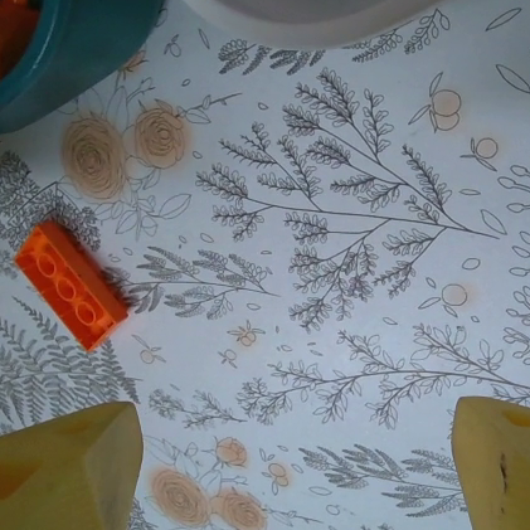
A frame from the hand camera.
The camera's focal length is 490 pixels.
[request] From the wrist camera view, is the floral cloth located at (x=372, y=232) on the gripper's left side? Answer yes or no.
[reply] no
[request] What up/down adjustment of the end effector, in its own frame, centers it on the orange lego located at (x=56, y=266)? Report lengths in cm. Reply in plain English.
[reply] The up/down move of the end effector in its own frame that lines it up with the orange lego located at (x=56, y=266) is 4.7 cm down.
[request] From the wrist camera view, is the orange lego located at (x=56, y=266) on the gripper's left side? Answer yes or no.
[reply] yes
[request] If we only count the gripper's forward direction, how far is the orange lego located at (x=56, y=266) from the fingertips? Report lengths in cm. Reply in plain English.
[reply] The orange lego located at (x=56, y=266) lies ahead of the gripper tips, along the gripper axis, by 14.8 cm.
